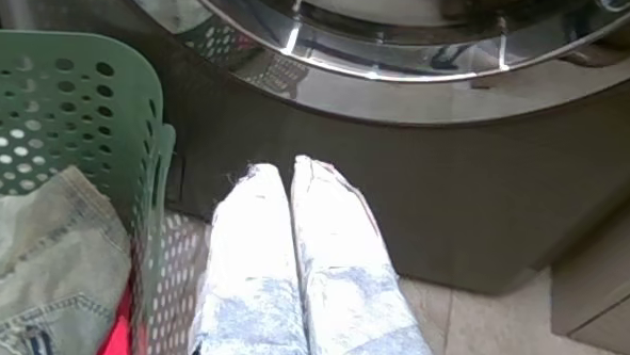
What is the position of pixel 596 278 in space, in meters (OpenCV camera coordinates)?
(0.319, 0.117, 0.837)

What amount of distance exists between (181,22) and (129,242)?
25.6cm

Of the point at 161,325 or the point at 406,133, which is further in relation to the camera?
the point at 161,325

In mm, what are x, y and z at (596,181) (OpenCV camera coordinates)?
(261, 4, 690)

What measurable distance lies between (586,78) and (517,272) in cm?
34.5

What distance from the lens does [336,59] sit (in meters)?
0.59

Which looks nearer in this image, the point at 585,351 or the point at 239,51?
the point at 239,51

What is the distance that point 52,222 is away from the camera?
690 mm

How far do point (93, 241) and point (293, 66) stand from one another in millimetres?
278

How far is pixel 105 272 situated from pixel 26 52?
22.8 centimetres

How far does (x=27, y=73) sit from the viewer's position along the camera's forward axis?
64.8 centimetres

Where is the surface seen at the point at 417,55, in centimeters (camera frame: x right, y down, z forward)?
(8.0, -9.9, 58.4)

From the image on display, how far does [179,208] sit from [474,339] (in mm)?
404

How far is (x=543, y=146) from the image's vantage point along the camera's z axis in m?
0.65

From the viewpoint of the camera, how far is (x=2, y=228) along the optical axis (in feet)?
2.34

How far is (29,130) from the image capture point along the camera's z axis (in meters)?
0.71

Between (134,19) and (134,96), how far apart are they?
8.4 cm

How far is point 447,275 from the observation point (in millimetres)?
877

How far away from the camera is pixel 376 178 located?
2.405ft

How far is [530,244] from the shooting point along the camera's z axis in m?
0.80
